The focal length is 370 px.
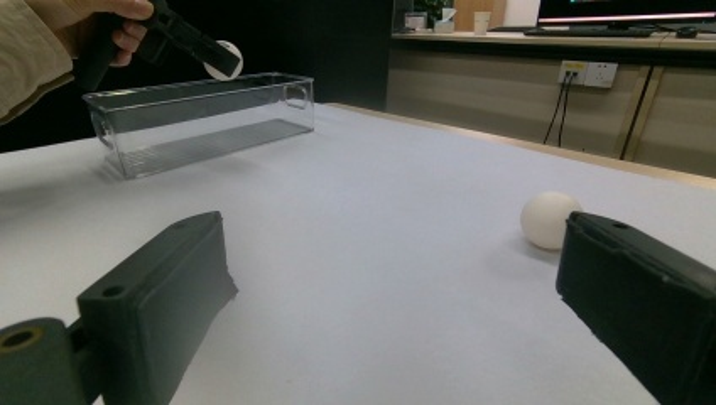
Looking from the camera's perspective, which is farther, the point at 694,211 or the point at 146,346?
the point at 694,211

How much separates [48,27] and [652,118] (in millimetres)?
1520

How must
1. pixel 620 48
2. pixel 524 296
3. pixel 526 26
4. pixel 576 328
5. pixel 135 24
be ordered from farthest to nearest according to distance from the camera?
pixel 526 26, pixel 620 48, pixel 135 24, pixel 524 296, pixel 576 328

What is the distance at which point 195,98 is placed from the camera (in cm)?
38.5

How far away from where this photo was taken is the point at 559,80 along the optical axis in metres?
1.318

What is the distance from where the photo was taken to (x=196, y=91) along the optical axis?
46.7 centimetres

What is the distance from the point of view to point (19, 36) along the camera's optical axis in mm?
285

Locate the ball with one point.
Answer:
(233, 48)

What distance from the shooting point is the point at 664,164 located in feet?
3.944

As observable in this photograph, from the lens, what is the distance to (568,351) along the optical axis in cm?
17.8

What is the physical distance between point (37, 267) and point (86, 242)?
33 mm

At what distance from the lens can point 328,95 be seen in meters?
1.040

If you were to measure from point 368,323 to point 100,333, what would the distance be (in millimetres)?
156

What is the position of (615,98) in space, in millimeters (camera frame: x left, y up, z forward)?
(-884, 358, 1241)

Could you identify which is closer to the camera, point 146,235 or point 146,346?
point 146,346

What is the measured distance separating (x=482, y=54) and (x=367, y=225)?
1.462 metres

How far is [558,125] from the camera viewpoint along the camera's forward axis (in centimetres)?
139.2

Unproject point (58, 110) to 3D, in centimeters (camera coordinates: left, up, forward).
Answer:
(50.6, 15.8, 61.6)
